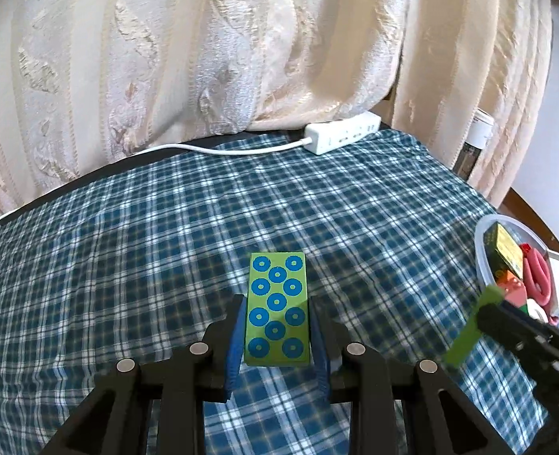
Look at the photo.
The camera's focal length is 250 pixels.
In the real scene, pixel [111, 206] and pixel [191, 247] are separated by 6.0 in, point to point.
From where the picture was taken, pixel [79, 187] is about 12.4 in away.
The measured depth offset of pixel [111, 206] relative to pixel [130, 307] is 3.6 in.
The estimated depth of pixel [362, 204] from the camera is 11.5 in.
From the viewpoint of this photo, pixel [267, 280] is 4.8 in away.
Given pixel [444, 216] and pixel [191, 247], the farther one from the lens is pixel [444, 216].
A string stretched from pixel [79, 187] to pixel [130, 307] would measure 11.1 in.
